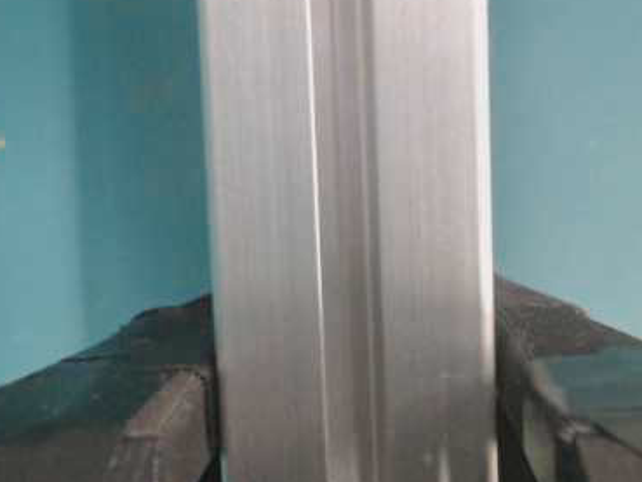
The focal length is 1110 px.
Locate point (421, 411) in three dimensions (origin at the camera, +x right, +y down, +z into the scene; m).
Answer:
(0.011, 0.018, 0.115)

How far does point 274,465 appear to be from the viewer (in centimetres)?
11.6

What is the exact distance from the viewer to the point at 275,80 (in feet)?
0.369

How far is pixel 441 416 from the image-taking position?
0.379ft

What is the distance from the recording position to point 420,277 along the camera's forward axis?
0.374 ft

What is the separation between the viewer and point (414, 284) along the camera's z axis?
11.4cm

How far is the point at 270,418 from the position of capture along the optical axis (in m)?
0.115

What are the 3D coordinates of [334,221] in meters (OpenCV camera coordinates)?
(0.001, -0.002, 0.116)

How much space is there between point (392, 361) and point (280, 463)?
1.6cm

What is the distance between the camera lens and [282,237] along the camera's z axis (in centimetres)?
11.4

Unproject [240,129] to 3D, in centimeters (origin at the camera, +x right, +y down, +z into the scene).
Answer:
(-0.8, -1.1, 11.3)

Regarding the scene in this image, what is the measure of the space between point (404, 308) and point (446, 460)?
17mm

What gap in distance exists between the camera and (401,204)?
113mm

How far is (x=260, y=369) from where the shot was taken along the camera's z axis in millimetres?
115
